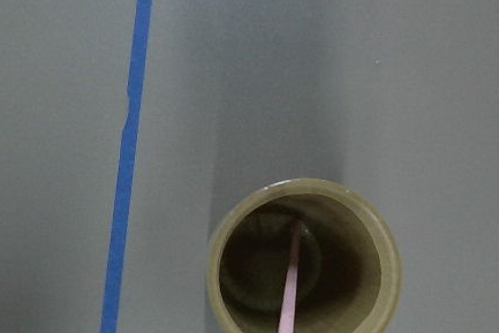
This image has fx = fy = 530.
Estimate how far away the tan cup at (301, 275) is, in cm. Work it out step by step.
Real span ~ 8.0 cm
Endpoints: (208, 275), (400, 275)
Span in the image = 400 - 208 = 192 px
Distance = focal length * real span / span in the image = 530 * 8.0 / 192 = 22.1 cm
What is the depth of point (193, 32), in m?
0.359
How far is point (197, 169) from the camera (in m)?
0.351
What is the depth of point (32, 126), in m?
0.347
